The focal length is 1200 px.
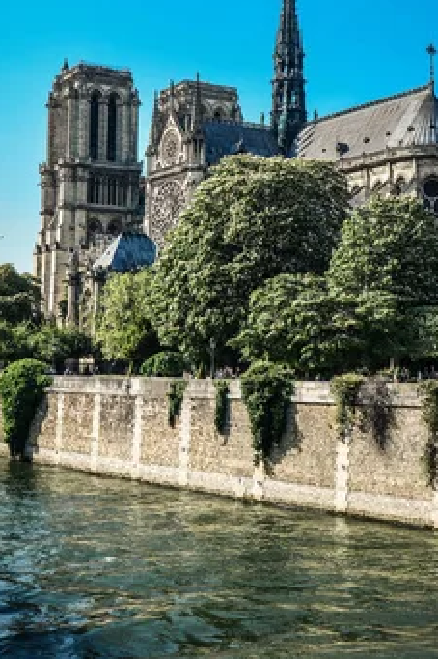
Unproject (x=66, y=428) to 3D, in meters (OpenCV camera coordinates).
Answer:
(-5.99, 3.85, 47.84)

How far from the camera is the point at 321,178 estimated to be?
4949cm

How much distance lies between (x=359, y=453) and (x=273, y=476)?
3.82m

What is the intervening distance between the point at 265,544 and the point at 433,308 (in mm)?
13940

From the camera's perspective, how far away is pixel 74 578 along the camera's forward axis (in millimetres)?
23415

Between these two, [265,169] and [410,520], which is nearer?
[410,520]

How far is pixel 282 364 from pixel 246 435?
8.37 feet

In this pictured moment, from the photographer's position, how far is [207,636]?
61.8 ft

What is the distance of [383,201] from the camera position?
4452 cm

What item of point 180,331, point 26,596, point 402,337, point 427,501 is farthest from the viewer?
point 180,331

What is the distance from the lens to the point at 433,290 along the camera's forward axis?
141ft

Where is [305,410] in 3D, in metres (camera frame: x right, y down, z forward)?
(2.49, 2.32, 34.48)

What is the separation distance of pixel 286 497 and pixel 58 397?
666 inches

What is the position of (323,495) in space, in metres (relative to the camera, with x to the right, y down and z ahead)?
(2.87, 4.54, 33.14)

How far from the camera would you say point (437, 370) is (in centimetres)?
4548

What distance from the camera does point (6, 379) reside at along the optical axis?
5137 cm

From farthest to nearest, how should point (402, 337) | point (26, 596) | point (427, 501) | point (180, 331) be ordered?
point (180, 331) → point (402, 337) → point (427, 501) → point (26, 596)

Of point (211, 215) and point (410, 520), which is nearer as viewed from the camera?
point (410, 520)

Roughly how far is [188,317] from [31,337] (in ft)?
97.1

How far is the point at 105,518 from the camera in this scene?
31791 millimetres

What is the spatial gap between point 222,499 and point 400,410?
7719 mm

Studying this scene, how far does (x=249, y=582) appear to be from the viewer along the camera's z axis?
23.0m

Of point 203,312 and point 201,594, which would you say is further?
point 203,312
